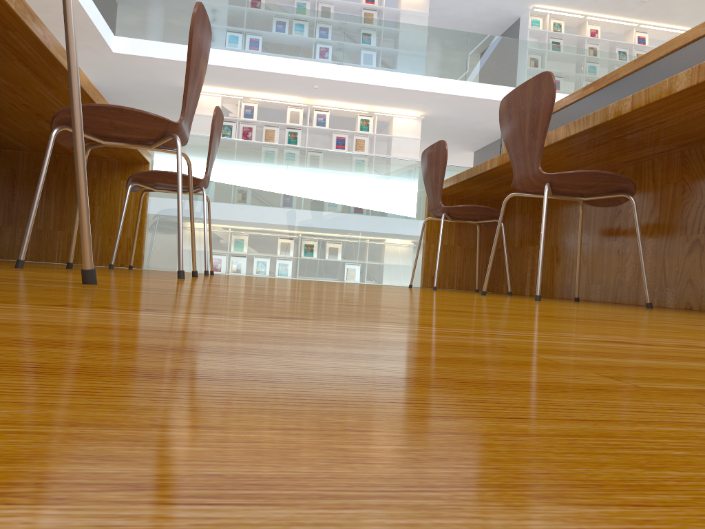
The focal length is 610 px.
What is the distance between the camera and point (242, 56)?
8252 mm

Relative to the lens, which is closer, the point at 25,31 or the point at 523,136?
the point at 25,31

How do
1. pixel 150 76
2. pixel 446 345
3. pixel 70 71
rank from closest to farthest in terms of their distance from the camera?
pixel 446 345
pixel 70 71
pixel 150 76

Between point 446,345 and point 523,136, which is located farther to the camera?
point 523,136

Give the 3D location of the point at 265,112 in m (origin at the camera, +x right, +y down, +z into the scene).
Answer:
(-1.67, -2.91, 11.69)

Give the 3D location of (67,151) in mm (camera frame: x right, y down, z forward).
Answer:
(-1406, -559, 3015)

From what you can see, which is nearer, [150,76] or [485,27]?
[150,76]

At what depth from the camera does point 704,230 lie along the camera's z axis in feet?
6.70

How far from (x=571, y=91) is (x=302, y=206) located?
7.08m

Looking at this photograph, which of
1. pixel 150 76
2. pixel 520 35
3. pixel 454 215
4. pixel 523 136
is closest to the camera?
pixel 523 136

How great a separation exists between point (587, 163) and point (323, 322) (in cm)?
235

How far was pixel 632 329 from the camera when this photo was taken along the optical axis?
56 centimetres

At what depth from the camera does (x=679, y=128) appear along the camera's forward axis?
1881 mm

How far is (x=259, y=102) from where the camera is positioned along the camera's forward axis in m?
9.54

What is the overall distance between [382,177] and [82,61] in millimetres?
6568

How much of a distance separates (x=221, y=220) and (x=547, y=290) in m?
1.79

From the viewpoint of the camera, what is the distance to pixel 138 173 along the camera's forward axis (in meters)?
2.41

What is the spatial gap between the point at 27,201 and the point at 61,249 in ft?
0.95

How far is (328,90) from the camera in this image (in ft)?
29.4

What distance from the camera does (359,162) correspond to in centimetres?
362

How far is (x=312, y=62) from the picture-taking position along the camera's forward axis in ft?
27.6

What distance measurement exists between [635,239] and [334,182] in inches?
68.6

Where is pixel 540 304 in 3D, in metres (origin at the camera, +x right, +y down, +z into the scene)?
(0.42, 0.09, 1.37)
